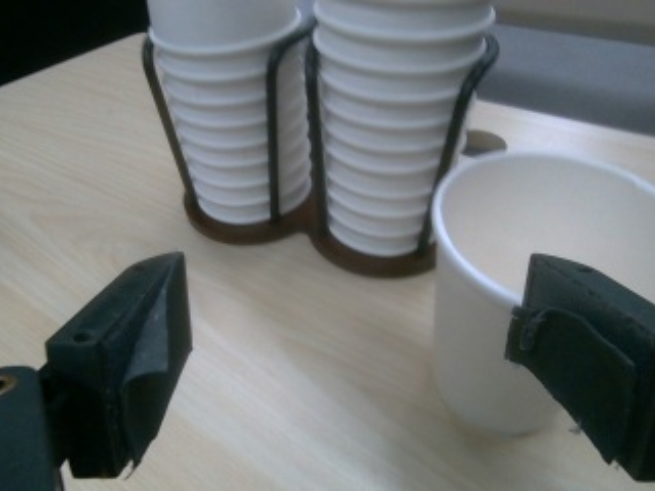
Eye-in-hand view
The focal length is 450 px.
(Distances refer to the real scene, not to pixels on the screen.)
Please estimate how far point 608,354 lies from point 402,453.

The straight-line distance between point 608,354 and point 402,453 is 15.6 centimeters.

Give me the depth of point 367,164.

Seen from the camera, point 367,164 lies at a depth of 24.4 centimeters.

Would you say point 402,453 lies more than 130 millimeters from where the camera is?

yes

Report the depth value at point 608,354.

Looking through the camera, point 608,354 is about 7.4 centimeters away.

